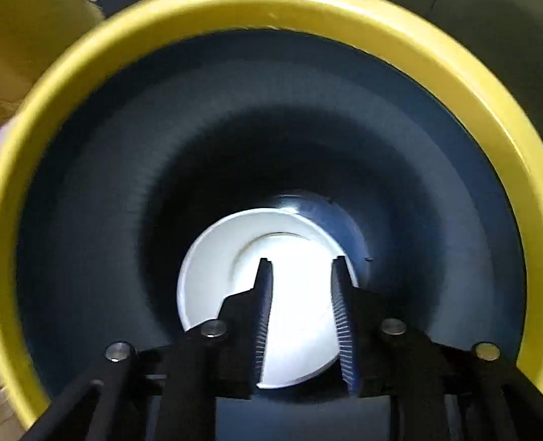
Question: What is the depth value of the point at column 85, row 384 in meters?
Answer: 0.060

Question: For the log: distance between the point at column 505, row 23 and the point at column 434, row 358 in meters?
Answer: 0.414

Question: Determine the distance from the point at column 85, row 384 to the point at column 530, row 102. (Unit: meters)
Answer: 0.541

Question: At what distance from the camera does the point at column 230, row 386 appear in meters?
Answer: 0.068

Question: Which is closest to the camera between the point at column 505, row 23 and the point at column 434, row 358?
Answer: point at column 434, row 358

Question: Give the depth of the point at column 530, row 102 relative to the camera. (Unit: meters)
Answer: 0.327

